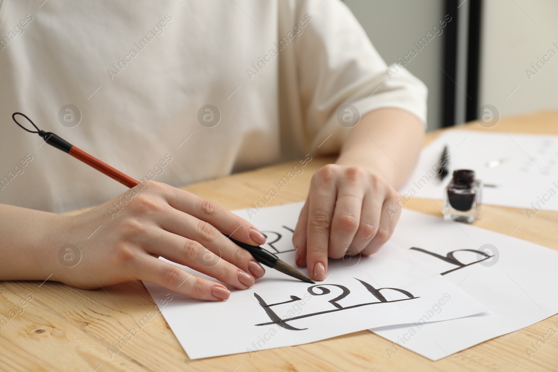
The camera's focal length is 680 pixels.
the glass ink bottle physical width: 3.5 centimetres
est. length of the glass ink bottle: 5.1 centimetres
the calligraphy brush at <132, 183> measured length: 29.5 centimetres
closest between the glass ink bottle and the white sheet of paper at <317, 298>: The white sheet of paper
